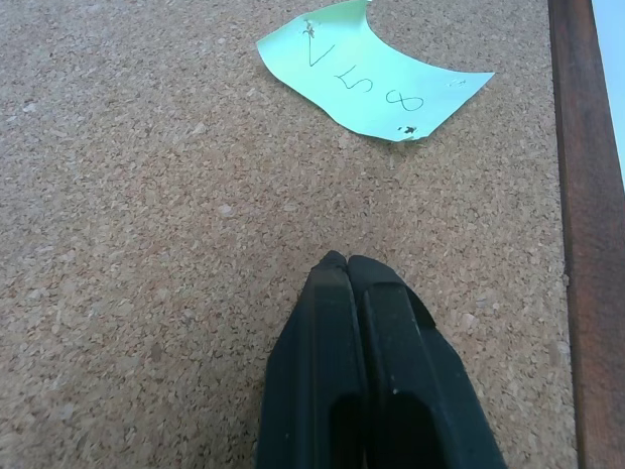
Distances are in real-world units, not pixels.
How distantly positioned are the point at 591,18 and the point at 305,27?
12.9cm

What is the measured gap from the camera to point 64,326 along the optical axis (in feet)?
0.32

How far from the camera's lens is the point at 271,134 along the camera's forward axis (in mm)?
134

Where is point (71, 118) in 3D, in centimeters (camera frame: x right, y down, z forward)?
(-8.3, -4.0, 13.6)

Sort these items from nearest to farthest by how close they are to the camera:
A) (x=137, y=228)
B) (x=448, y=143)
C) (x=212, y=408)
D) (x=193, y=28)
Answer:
(x=212, y=408), (x=137, y=228), (x=448, y=143), (x=193, y=28)

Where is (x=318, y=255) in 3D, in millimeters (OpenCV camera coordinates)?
(1, 6, 109)

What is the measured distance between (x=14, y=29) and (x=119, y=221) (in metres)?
0.12

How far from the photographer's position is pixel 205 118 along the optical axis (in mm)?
137

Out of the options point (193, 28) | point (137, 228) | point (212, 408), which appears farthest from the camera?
point (193, 28)

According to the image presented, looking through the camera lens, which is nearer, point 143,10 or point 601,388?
point 601,388

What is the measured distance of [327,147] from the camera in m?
0.13

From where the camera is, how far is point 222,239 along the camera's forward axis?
0.11m

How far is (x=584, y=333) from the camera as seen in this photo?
0.10 metres

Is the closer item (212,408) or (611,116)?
(212,408)

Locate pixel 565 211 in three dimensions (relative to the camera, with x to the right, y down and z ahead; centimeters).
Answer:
(7.6, -0.7, 11.9)

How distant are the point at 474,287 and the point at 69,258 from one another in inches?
4.27

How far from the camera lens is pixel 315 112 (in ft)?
0.46

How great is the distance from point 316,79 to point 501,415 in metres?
0.12

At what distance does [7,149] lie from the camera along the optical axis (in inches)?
5.02

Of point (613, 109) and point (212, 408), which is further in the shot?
point (613, 109)

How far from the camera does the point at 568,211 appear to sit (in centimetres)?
11.8

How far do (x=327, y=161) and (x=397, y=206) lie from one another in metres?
0.03

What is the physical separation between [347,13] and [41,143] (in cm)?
12.4
